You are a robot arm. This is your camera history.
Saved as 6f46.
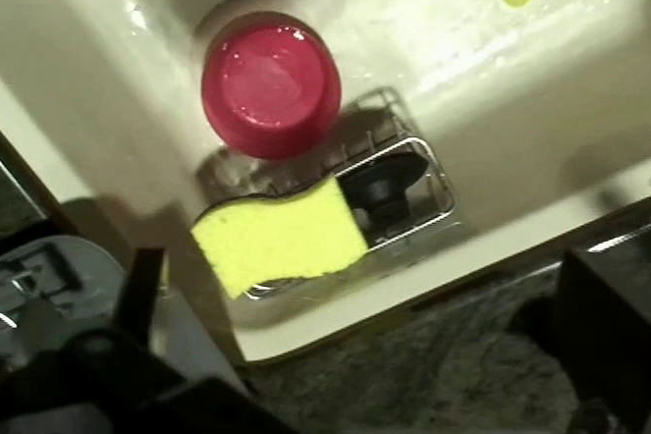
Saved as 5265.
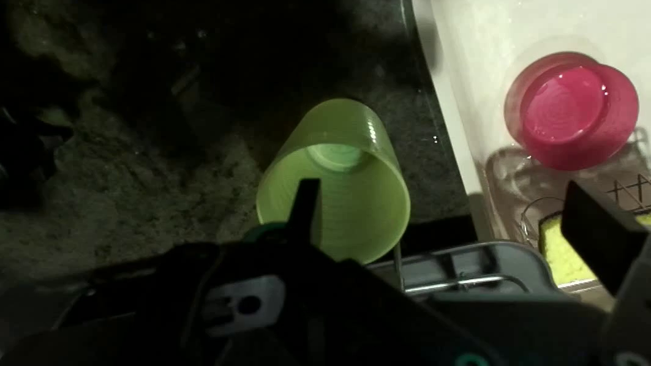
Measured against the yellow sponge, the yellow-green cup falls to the left in the image.
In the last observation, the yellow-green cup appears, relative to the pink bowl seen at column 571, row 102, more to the left.
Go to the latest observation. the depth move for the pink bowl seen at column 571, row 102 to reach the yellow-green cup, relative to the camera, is closer
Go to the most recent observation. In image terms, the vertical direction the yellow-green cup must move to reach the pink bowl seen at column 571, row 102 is up.
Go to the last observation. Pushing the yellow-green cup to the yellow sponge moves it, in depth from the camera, farther
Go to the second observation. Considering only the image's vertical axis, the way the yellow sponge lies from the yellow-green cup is down.
